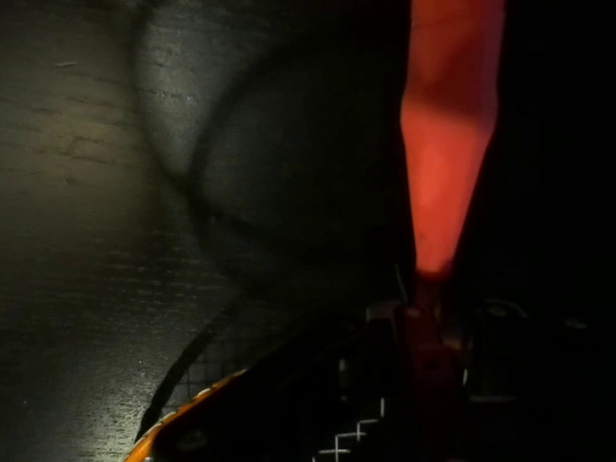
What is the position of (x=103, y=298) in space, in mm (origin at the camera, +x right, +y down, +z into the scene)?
(-85, 28, 204)

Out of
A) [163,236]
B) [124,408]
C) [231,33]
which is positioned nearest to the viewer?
[231,33]

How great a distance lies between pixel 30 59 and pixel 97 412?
5.90 inches

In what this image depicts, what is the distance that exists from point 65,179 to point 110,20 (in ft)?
0.20

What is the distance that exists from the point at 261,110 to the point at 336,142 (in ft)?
0.10

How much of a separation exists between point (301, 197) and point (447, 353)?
103mm

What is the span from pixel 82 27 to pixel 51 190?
0.203 feet

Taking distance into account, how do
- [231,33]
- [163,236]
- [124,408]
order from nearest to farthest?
[231,33] → [163,236] → [124,408]

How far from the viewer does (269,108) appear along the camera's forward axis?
17.9 cm

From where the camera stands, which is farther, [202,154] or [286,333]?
[286,333]

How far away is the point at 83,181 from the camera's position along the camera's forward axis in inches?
7.44

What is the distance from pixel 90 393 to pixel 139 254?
7.2cm

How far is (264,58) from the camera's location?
17.4cm

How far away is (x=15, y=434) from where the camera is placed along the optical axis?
0.736 feet

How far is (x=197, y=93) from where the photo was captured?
0.585 feet

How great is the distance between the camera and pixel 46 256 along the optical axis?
19.9cm

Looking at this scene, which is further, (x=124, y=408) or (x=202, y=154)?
(x=124, y=408)

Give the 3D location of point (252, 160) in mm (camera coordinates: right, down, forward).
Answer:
(-21, -27, 185)

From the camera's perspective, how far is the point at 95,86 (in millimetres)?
179

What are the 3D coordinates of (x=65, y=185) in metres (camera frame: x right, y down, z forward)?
(-0.093, -0.017, 0.190)

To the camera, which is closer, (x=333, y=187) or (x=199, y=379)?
(x=333, y=187)

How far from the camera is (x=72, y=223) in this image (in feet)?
0.64

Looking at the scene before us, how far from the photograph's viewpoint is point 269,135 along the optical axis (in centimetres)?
18.2
